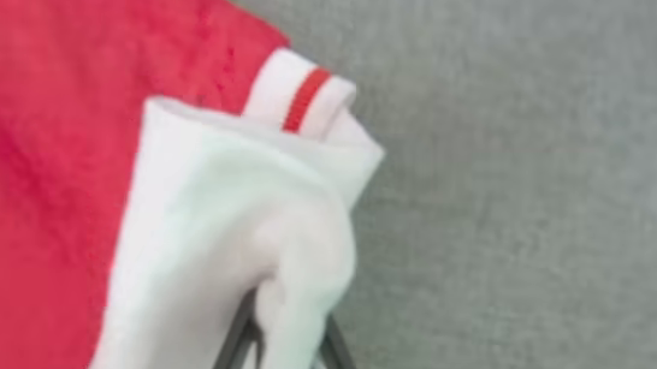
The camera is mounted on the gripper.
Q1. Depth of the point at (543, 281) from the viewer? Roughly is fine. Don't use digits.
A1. One hundred forty-seven millimetres

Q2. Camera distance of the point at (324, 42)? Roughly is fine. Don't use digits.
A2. One hundred forty-three millimetres

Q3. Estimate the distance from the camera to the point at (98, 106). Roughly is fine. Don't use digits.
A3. One hundred twenty-nine millimetres

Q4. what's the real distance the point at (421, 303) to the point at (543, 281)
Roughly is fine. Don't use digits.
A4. Thirty-one millimetres

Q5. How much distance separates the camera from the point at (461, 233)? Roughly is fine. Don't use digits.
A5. One hundred forty-five millimetres

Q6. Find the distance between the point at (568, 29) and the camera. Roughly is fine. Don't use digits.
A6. One hundred fifty-three millimetres

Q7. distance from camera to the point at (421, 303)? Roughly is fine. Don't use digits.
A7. One hundred forty-two millimetres

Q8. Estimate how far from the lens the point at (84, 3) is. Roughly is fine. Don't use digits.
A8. One hundred thirty-two millimetres

